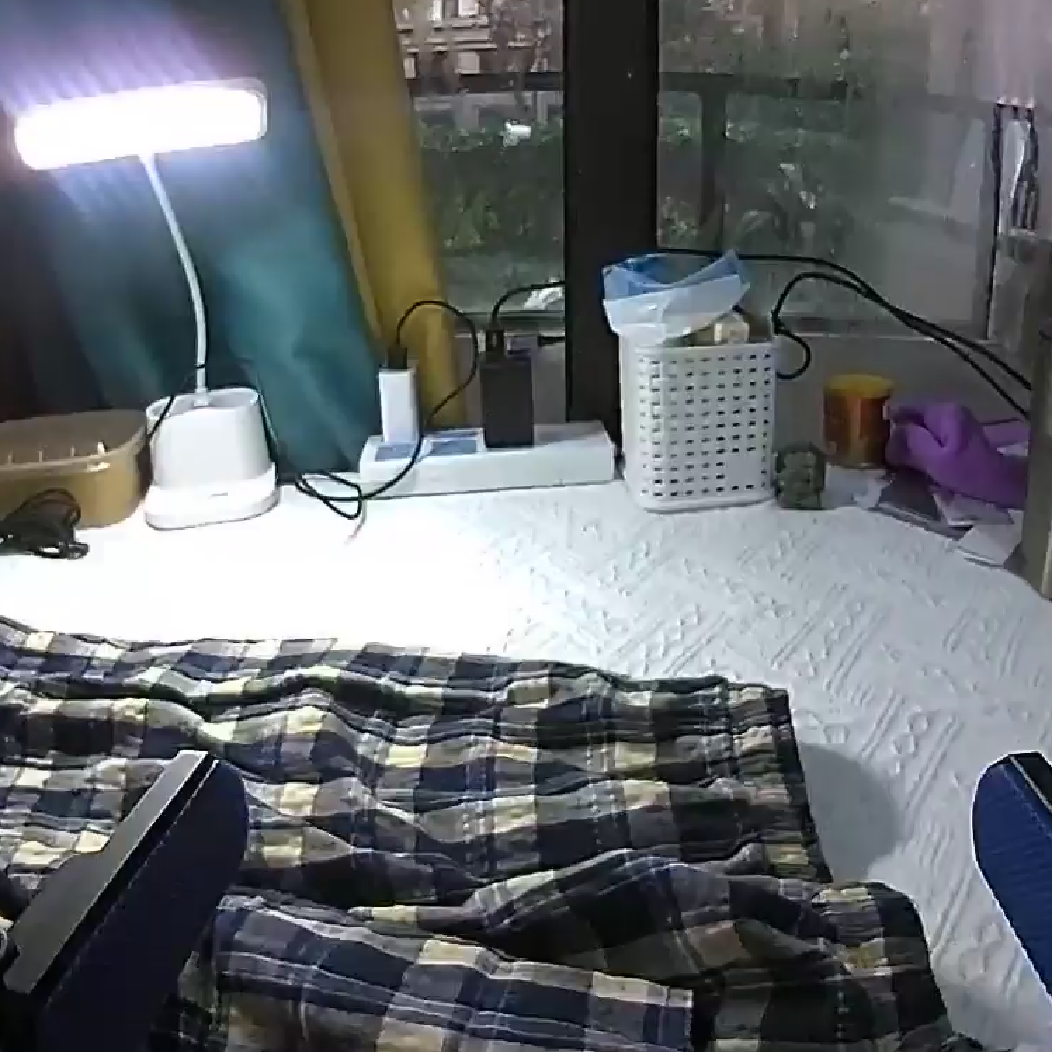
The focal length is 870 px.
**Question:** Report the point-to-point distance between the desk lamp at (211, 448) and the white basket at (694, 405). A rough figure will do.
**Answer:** 355 mm.

